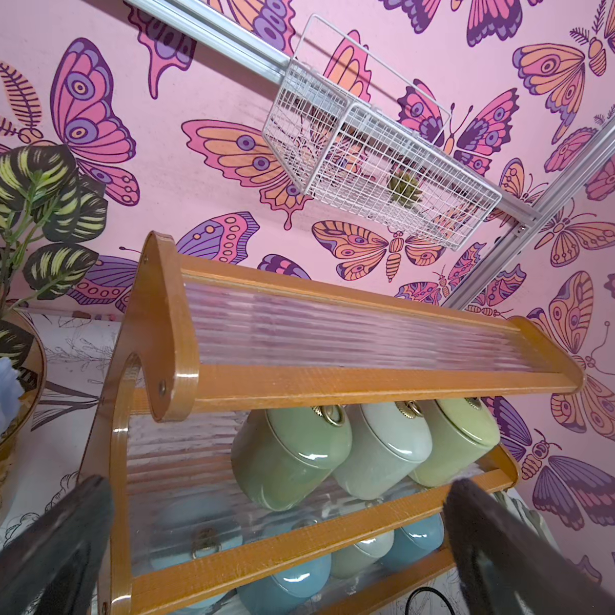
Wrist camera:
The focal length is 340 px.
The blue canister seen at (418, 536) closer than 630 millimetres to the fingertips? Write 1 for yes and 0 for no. 1
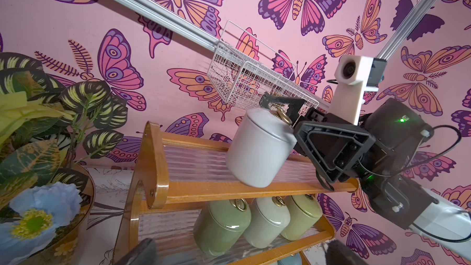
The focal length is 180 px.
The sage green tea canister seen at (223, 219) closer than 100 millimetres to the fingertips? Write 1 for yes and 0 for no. 0
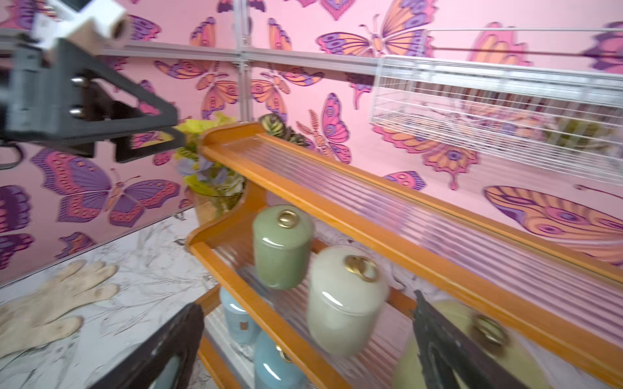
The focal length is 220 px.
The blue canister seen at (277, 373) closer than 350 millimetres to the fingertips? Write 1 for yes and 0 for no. 1
